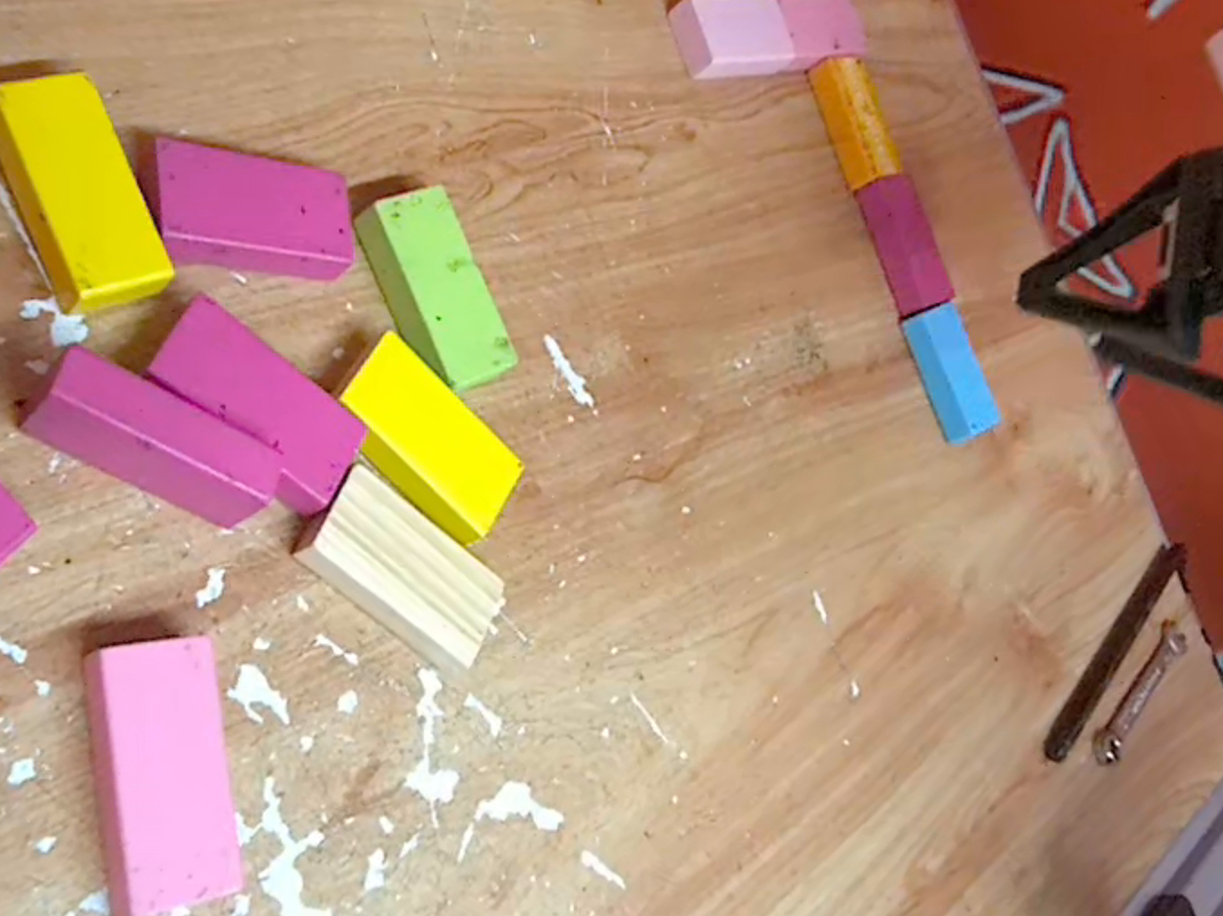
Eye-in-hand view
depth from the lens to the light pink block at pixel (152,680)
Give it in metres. About 0.295 m
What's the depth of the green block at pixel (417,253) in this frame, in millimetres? About 381 mm
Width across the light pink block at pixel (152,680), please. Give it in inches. About 1.2 in
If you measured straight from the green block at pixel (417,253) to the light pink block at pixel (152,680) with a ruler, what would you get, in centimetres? About 15.2 cm
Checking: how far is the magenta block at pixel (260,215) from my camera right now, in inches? About 13.8 in
